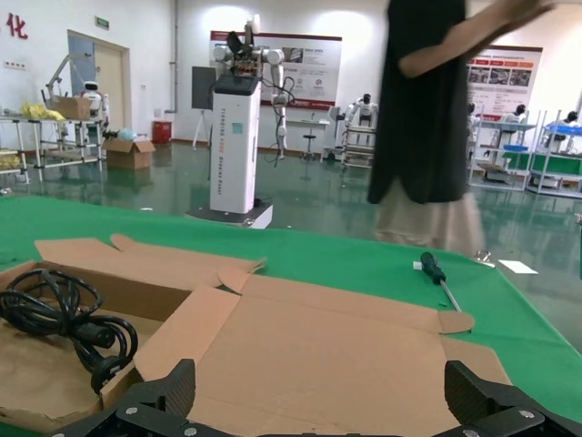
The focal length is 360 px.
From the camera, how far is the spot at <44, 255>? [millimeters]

The depth of the spot at <44, 255> is 485 millimeters.

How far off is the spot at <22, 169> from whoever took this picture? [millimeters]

The camera sees the spot at <22, 169> at a depth of 3912 millimeters.

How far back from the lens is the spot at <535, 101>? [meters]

The spot at <535, 101> has a depth from the camera of 5.910 meters.

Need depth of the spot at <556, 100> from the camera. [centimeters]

The estimated depth of the spot at <556, 100> from the camera is 585.1 centimeters.

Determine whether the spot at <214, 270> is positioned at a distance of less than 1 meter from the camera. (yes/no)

Yes.

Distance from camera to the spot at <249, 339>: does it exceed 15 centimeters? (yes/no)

Yes.

